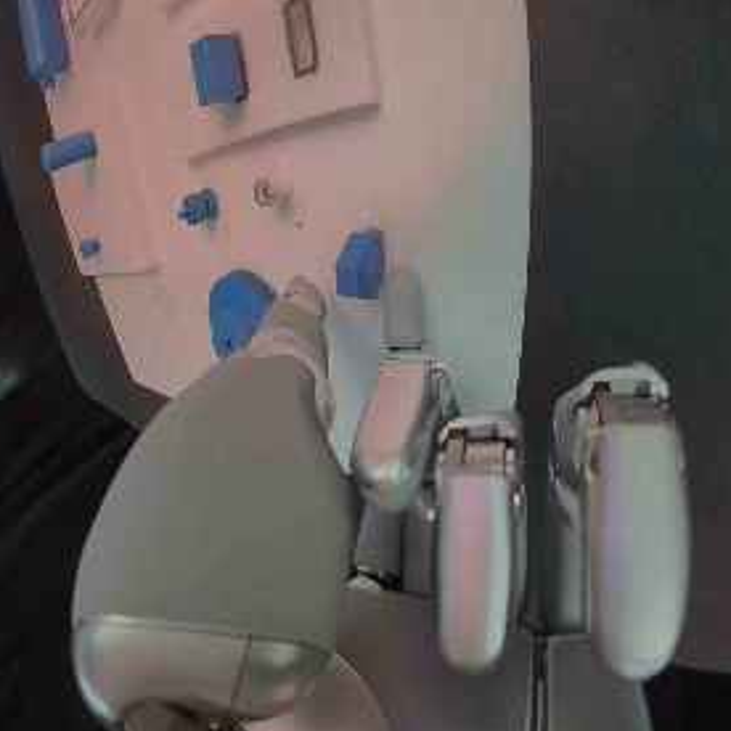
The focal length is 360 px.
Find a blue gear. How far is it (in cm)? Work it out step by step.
Pixel: (237, 300)
Edge pixels: (213, 345), (253, 276)
Size in pixels = sqrt((253 - 213)^2 + (345 - 276)^2) = 80 px
True size: about 4.1 cm
Distance from the camera = focal length * true size / size in pixels = 360 * 4.1 / 80 = 18.4 cm
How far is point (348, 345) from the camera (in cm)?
17.4
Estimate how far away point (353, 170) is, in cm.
13.2
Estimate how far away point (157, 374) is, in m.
0.32
